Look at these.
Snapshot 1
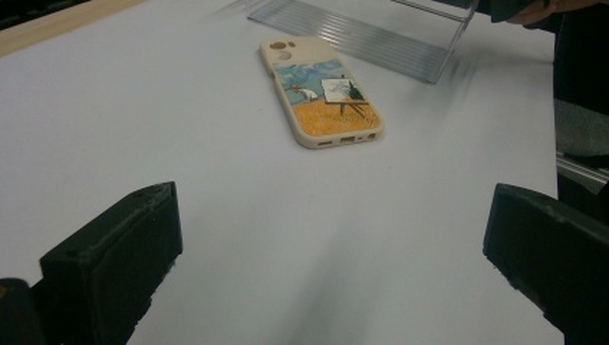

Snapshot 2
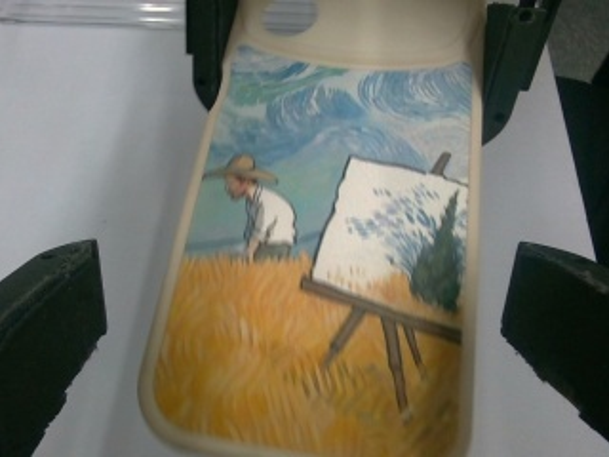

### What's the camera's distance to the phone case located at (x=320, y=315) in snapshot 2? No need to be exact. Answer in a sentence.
The estimated depth of the phone case located at (x=320, y=315) in snapshot 2 from the camera is 4 inches.

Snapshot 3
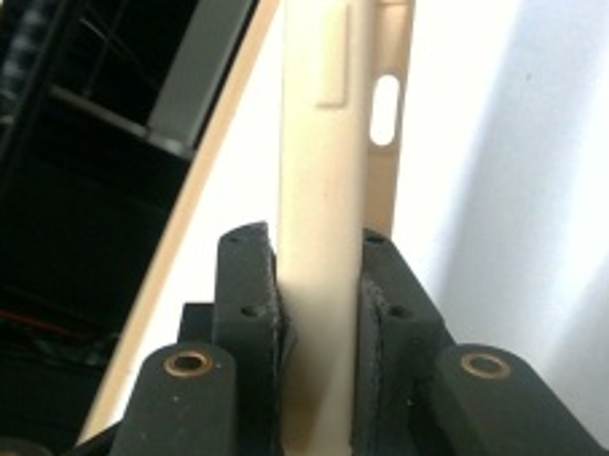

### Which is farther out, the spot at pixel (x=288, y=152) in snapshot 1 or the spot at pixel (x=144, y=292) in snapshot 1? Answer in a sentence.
Between the spot at pixel (x=288, y=152) in snapshot 1 and the spot at pixel (x=144, y=292) in snapshot 1, the one lying at greater depth is the spot at pixel (x=288, y=152) in snapshot 1.

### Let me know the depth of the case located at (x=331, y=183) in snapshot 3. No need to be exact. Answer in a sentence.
From where the picture was taken, the case located at (x=331, y=183) in snapshot 3 is about 3 inches away.

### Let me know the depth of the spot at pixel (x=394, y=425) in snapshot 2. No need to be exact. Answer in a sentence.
The spot at pixel (x=394, y=425) in snapshot 2 appears at a camera distance of 4 inches.

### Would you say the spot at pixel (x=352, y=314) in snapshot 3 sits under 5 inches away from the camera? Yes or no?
Yes.

